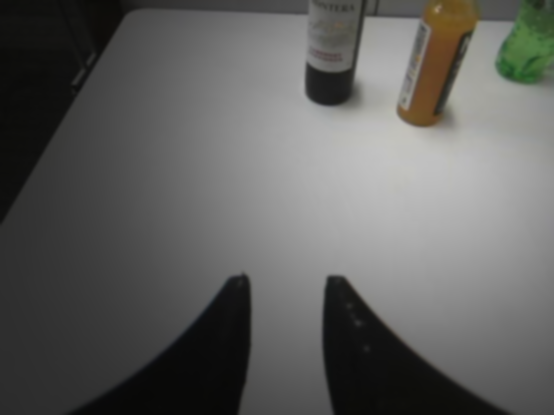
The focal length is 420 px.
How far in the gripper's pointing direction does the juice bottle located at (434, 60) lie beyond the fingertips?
Close to 0.331 m.
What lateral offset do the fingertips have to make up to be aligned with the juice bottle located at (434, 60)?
Looks like 0.145 m to the right.
